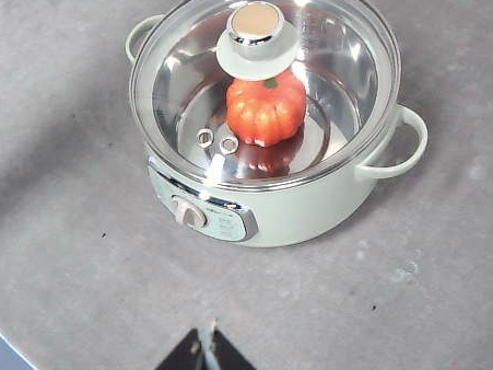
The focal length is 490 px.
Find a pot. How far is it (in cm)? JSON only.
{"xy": [283, 220], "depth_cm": 44.5}
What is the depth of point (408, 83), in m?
0.577
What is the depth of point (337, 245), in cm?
51.3
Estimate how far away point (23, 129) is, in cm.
64.1
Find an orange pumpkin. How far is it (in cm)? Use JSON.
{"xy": [266, 112], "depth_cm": 46.4}
